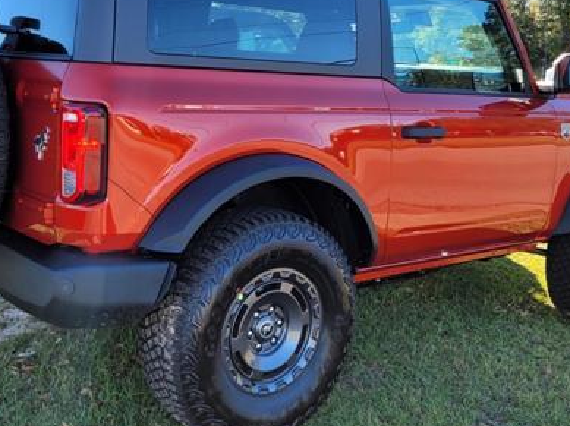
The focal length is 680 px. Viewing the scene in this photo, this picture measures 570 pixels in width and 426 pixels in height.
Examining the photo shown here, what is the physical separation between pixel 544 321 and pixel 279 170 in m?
2.38

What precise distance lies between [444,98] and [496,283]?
6.48 feet

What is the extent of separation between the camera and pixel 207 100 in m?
2.51

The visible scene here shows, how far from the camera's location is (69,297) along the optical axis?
91.0 inches

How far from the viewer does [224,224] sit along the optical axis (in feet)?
8.86

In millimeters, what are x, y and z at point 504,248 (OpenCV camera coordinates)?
(1235, 195, 3910)

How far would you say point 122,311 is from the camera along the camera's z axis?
2.38 m

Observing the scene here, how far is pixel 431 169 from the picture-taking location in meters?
3.32

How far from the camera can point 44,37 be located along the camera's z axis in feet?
8.20

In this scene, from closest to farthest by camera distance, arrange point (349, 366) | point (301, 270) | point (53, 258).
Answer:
point (53, 258) → point (301, 270) → point (349, 366)

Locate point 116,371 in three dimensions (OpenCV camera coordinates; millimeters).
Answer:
(-804, 753, 3264)

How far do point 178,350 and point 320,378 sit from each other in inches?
28.5

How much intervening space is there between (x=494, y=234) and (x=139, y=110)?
226cm

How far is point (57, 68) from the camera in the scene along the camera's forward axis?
91.4 inches

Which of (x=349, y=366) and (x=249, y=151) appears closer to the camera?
(x=249, y=151)

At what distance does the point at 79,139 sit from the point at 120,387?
1.36 m

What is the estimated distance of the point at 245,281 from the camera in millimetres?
2695

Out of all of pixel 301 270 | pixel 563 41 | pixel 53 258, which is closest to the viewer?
pixel 53 258

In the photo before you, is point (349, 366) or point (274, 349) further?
point (349, 366)

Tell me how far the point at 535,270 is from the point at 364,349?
2276 mm

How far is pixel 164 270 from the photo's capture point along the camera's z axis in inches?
96.0

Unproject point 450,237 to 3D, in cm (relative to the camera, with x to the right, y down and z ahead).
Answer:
(85, 13, 358)
